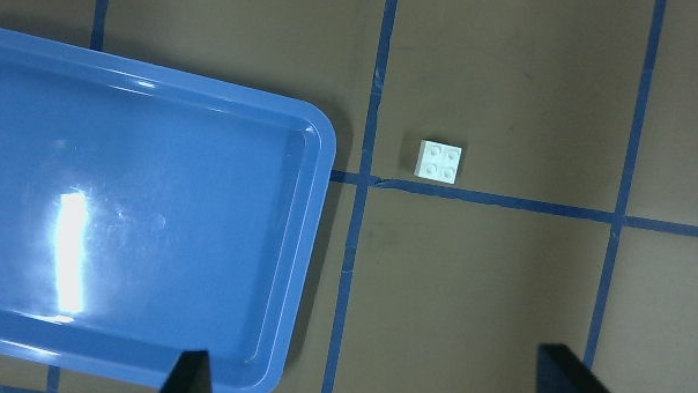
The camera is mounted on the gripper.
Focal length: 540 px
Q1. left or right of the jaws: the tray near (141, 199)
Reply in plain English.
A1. The lateral correction needed for the tray near (141, 199) is to the left.

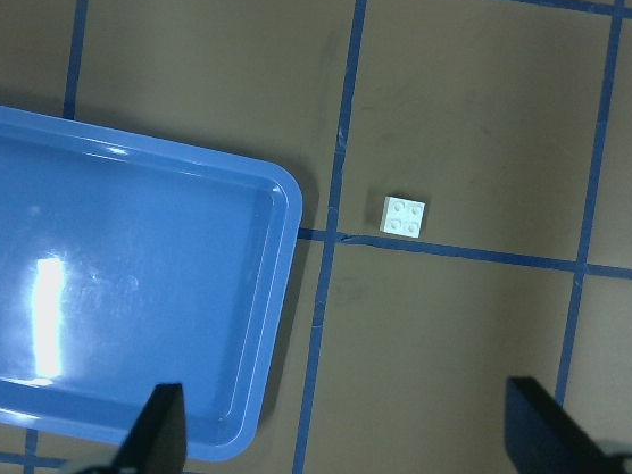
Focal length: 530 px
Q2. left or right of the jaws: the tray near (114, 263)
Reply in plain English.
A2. The lateral correction needed for the tray near (114, 263) is to the left.

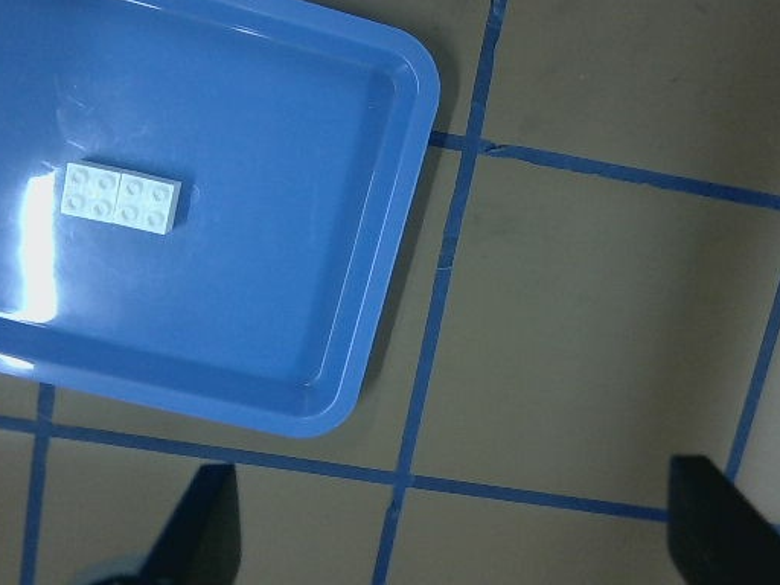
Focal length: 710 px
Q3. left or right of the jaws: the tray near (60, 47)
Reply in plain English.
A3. The lateral correction needed for the tray near (60, 47) is to the left.

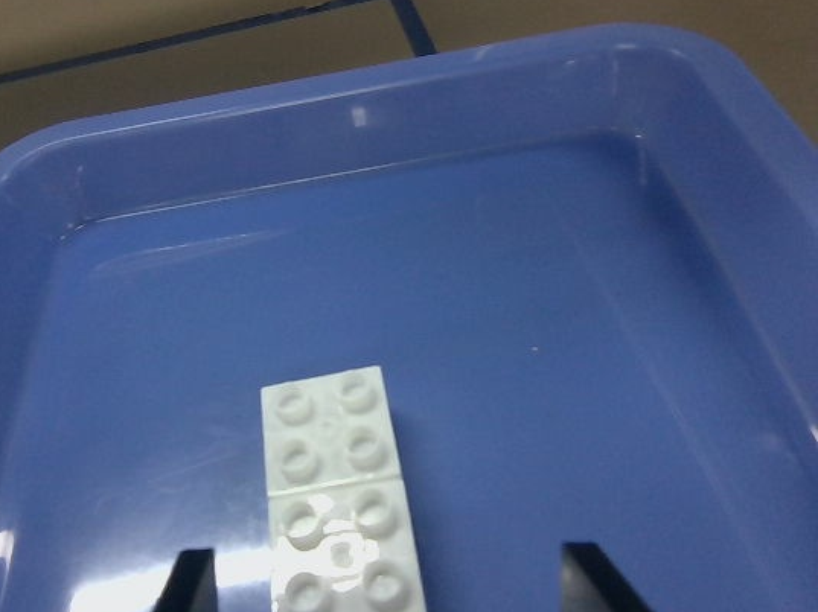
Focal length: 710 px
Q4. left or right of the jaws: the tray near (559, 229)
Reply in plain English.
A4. The lateral correction needed for the tray near (559, 229) is to the right.

